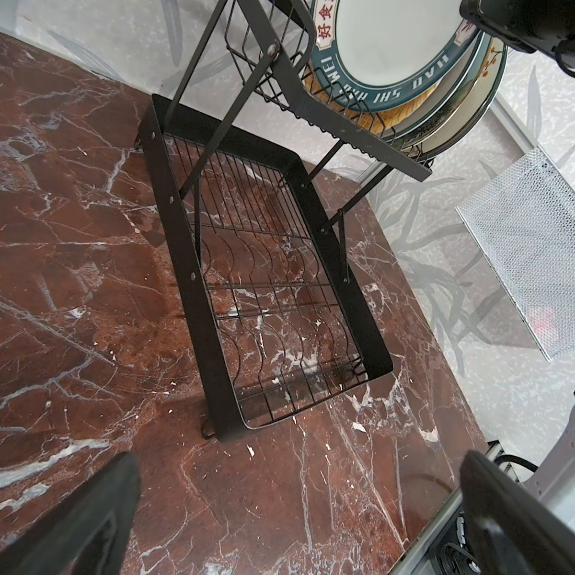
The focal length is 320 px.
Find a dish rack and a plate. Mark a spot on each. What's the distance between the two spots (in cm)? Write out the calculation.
Dish rack: pixel (287, 340), depth: about 46.6 cm
Plate: pixel (386, 76), depth: about 36.2 cm
Difference in the image plane: about 31.6 cm
Depth difference = 46.6 - 36.2 = 10.4 cm
Distance = sqrt(difference in the image plane^2 + depth difference^2) = sqrt(31.6^2 + 10.4^2) = 33.3 cm
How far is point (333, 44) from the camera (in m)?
0.352
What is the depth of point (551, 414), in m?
0.684
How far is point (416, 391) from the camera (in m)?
0.622
